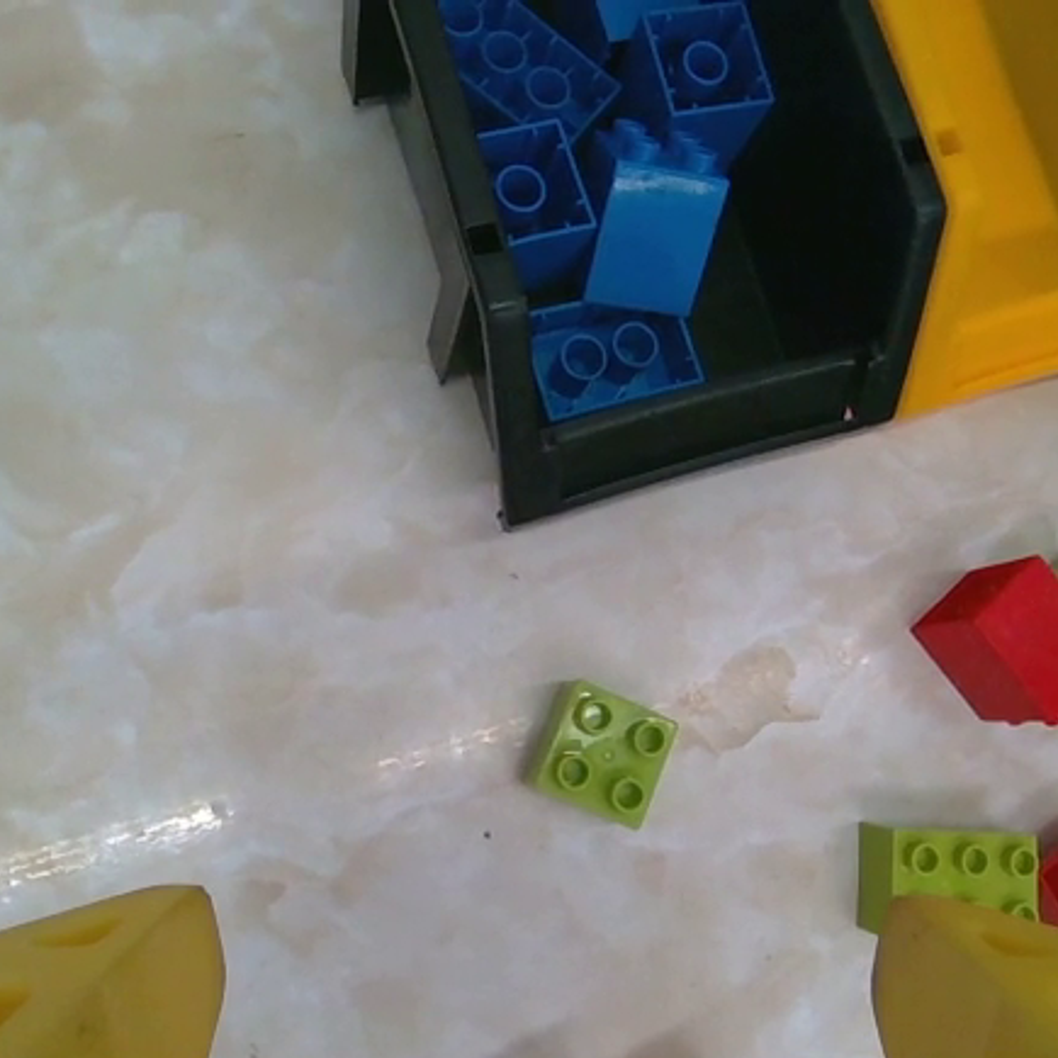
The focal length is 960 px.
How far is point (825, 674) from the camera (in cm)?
29.7
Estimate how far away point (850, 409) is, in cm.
27.1
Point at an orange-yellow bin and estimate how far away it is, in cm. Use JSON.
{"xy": [1044, 314], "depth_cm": 27.7}
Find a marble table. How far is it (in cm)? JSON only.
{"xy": [69, 490], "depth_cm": 25.8}
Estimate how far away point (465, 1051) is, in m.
0.260
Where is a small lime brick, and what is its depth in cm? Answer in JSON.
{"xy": [601, 750], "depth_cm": 25.9}
